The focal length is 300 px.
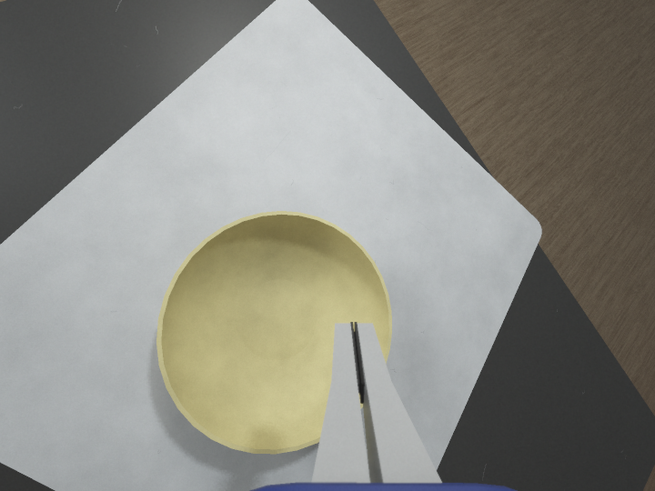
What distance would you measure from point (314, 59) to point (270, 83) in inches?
2.42

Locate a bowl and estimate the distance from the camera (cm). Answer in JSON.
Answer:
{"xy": [265, 327], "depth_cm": 27.4}

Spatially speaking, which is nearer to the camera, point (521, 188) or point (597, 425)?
point (597, 425)

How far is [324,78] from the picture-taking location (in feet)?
1.092

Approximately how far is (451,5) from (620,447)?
1.823 metres

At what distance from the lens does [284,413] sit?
0.250m

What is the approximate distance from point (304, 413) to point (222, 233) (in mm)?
164

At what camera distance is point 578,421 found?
0.382 m

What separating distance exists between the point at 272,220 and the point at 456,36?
5.575 feet

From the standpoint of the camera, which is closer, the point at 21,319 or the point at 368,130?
the point at 21,319

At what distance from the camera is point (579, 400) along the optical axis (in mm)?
387

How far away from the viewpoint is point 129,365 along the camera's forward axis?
241 millimetres

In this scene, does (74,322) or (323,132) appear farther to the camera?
(323,132)

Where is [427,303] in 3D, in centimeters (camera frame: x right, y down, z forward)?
(11.2, 6.5, 33.5)

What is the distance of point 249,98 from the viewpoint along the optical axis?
0.303 m

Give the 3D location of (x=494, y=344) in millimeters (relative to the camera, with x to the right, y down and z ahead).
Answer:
(199, 118, 357)

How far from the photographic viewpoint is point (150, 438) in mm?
239

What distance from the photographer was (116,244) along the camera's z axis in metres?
0.250
